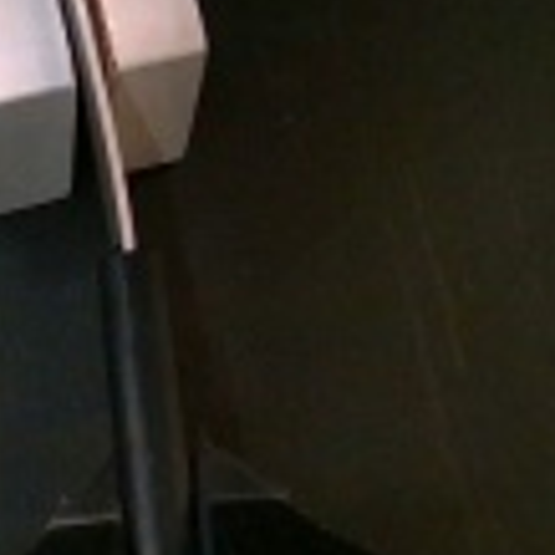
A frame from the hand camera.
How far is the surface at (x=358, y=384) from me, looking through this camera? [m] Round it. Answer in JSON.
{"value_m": 0.20}
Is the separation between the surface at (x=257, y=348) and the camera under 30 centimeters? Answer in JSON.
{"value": true}
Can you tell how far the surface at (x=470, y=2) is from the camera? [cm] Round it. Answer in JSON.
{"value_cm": 24}
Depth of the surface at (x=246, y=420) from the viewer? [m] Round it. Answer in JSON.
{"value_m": 0.19}
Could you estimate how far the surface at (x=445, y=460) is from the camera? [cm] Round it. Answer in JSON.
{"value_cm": 20}
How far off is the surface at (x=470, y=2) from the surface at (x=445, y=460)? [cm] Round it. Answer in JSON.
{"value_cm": 10}
